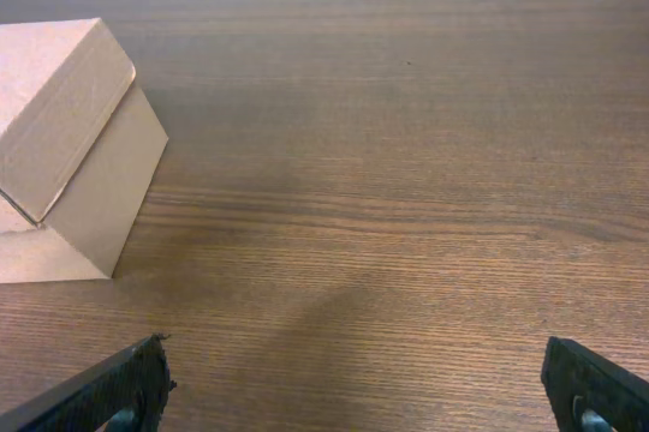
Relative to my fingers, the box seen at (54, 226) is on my left.
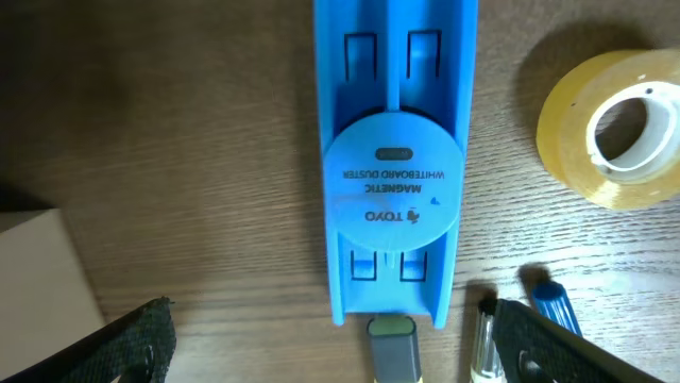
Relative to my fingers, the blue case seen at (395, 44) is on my right.
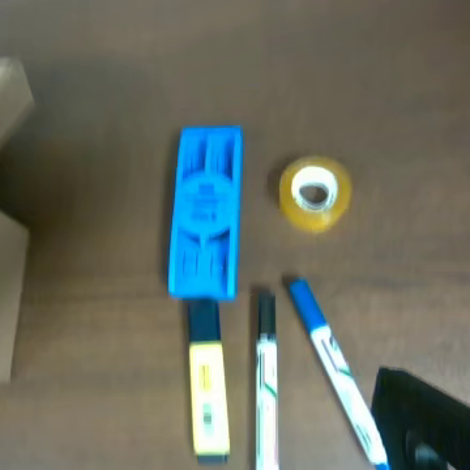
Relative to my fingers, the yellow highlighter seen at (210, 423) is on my right.
